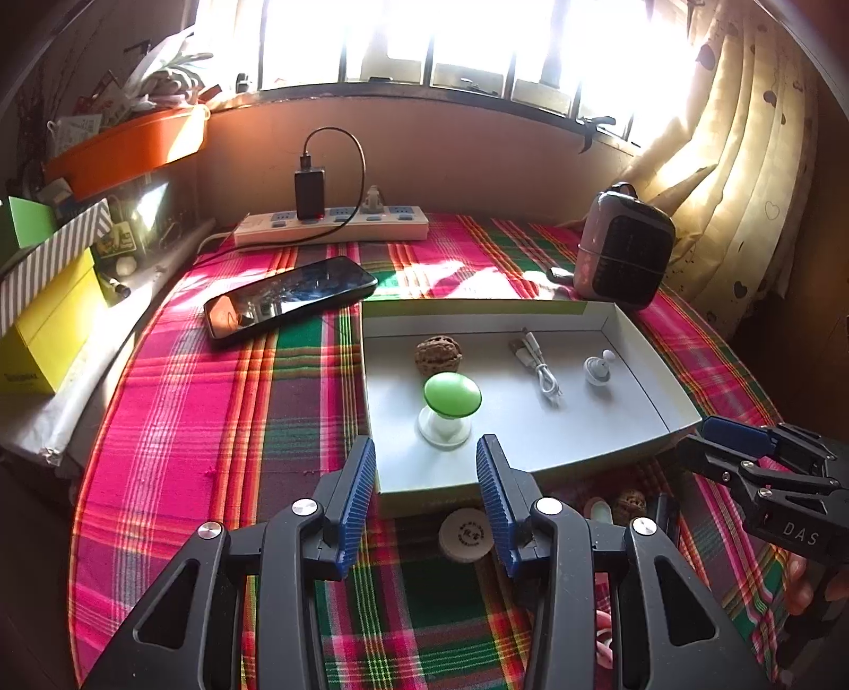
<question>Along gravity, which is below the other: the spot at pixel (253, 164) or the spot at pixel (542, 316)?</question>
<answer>the spot at pixel (542, 316)</answer>
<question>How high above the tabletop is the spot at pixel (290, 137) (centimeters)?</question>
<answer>about 12.4cm</answer>
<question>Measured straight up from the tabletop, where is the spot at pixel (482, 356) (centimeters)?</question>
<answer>about 0.0cm</answer>
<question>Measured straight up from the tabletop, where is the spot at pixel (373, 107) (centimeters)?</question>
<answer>about 17.2cm</answer>
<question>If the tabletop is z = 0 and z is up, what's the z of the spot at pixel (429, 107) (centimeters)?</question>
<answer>about 17.8cm</answer>
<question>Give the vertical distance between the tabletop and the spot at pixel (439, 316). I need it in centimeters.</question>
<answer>about 2.1cm</answer>
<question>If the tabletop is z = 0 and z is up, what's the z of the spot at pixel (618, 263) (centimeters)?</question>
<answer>about 6.1cm</answer>
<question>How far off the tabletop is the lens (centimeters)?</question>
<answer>about 16.9cm</answer>
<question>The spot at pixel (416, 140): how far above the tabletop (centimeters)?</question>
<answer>about 11.7cm</answer>
